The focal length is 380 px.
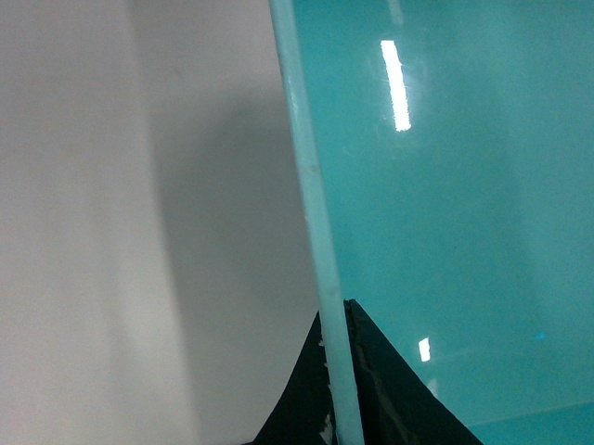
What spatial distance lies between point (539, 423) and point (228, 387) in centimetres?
15.2

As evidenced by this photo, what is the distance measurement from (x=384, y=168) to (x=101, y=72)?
0.183 metres

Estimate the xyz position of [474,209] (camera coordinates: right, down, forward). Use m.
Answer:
(0.079, -0.010, 0.171)

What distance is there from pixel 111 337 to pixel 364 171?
0.524ft

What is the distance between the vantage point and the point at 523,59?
17.7 centimetres

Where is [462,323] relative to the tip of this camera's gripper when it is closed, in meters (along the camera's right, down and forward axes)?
(0.063, 0.019, 0.067)

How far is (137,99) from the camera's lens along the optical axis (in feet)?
0.742

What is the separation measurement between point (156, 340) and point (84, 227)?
0.075m

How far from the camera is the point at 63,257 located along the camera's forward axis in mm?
207

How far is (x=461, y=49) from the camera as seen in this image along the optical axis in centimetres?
17.4

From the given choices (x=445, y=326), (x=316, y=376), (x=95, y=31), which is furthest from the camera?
(x=95, y=31)

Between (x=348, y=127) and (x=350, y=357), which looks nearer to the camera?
(x=350, y=357)

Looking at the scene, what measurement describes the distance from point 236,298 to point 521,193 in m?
0.155

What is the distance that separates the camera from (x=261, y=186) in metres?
0.223

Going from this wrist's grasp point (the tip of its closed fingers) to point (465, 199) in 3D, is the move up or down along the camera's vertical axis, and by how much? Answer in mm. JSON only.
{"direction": "up", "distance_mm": 37}

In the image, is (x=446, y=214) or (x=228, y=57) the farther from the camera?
(x=228, y=57)

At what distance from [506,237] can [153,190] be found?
18.8 centimetres

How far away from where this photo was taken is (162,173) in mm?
219

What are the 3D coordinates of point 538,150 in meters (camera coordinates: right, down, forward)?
(0.111, -0.038, 0.175)

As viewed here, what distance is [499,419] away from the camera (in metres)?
0.165

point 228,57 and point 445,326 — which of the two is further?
point 228,57

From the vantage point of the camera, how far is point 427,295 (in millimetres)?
164

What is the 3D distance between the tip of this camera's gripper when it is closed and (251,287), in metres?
0.119

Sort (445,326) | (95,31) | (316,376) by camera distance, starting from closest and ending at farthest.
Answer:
(316,376)
(445,326)
(95,31)

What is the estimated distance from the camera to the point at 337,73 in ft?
0.548

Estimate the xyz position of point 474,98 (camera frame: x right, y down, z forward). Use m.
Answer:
(0.080, -0.061, 0.173)

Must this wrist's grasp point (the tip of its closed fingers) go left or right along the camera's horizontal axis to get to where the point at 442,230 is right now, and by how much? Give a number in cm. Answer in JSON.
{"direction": "right", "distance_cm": 5.4}
